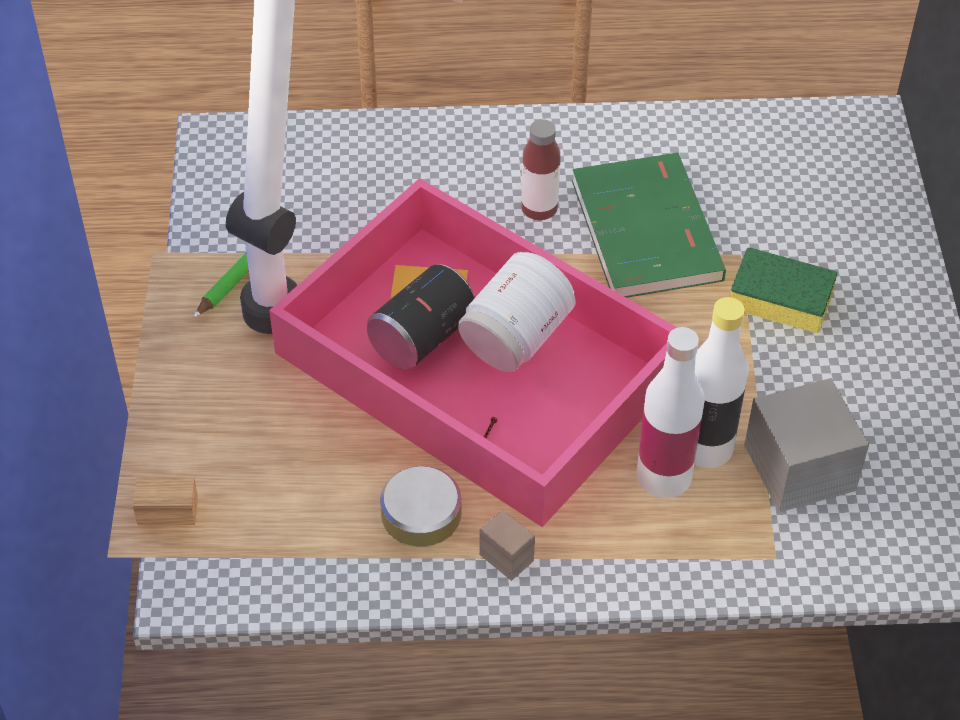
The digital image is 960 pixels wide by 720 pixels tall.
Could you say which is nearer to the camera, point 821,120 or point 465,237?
point 465,237

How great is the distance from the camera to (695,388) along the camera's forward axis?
1.871m

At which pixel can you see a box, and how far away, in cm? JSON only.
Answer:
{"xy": [805, 444], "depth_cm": 192.6}

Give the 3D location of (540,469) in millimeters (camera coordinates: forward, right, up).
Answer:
(2006, 65, -118)

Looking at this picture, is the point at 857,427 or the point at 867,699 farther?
the point at 867,699

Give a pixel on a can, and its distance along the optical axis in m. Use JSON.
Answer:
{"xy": [420, 506], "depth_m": 1.936}

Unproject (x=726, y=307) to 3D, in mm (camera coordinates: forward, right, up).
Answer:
(1851, 245, 52)

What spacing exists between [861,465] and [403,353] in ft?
1.663

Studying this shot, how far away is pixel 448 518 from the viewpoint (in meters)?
1.929

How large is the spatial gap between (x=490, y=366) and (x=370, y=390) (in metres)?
0.154

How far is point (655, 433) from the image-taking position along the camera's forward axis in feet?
6.260

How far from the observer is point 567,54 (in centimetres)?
357.1

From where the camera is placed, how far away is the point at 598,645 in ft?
9.055

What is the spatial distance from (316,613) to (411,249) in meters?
0.504

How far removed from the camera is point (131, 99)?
11.443 ft

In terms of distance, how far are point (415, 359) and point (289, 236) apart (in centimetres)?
19.3

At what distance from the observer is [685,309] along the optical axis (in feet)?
7.062

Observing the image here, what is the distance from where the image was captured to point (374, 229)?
213.1 cm

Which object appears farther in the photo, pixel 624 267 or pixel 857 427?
pixel 624 267
